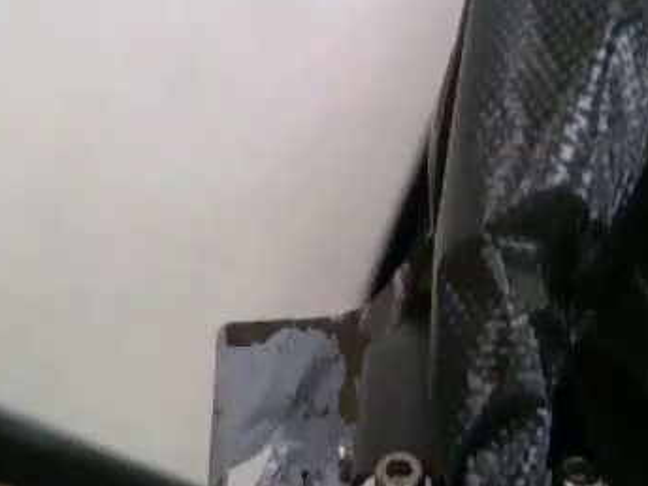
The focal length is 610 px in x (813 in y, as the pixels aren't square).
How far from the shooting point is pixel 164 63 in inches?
14.91

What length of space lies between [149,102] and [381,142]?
0.467ft

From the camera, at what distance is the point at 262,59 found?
0.381 m

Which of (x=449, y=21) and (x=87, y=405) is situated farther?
(x=87, y=405)

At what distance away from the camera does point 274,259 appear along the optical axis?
424mm

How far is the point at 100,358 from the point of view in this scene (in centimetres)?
44.1

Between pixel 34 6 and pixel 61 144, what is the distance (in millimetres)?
59

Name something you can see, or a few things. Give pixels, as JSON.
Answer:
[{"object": "garbage bag", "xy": [552, 232]}]

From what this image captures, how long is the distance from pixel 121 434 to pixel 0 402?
8.1 cm

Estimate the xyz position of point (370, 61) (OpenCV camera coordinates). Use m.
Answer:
(0.030, -0.083, 0.385)

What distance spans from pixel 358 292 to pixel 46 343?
0.215 m

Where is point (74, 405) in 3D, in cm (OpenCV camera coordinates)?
(-17.7, 8.9, 45.2)

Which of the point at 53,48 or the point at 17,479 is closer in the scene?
the point at 53,48

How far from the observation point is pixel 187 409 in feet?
1.510

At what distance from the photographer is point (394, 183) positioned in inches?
16.20

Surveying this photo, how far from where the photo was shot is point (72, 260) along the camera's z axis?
41.6 centimetres

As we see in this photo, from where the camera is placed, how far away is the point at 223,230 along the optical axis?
0.415 m
